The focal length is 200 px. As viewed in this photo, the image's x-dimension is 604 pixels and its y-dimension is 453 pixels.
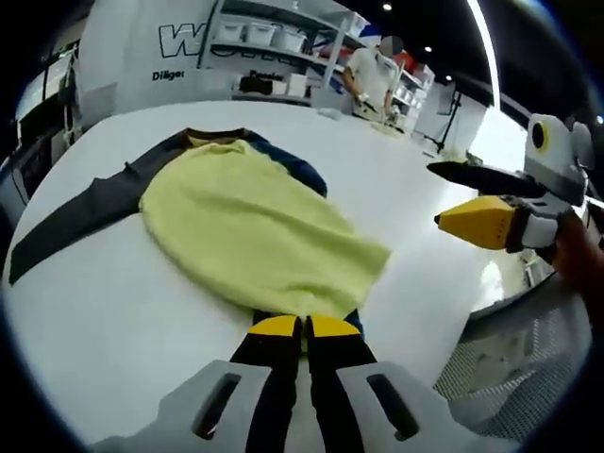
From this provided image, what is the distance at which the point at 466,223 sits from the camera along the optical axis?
0.08 m

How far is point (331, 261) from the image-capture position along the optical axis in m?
0.19

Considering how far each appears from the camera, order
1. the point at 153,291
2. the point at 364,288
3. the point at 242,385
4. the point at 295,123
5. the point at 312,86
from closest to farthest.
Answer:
the point at 242,385 < the point at 153,291 < the point at 364,288 < the point at 295,123 < the point at 312,86

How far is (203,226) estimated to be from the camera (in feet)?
0.60

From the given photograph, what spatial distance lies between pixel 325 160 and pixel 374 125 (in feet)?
3.32

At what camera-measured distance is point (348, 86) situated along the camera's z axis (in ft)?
4.15

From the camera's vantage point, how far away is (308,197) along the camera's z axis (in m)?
0.24

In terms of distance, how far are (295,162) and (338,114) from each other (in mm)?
866

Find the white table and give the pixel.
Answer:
[113, 311]

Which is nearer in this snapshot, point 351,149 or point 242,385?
point 242,385

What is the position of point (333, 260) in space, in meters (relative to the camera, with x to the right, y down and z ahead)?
(0.027, 0.034, 0.193)

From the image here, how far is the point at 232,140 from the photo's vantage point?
0.36 meters

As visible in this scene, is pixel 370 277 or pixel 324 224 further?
pixel 324 224

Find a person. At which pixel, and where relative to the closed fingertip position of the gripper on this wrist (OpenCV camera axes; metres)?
[373,74], offset (0.530, -1.248, 1.053)

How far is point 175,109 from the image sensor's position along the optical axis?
23.21 inches

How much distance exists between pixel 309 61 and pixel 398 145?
88.82 inches

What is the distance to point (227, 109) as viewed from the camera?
2.130 feet

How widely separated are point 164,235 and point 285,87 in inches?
95.60

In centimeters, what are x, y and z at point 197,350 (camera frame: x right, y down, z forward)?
(-7.8, 8.9, 10.7)
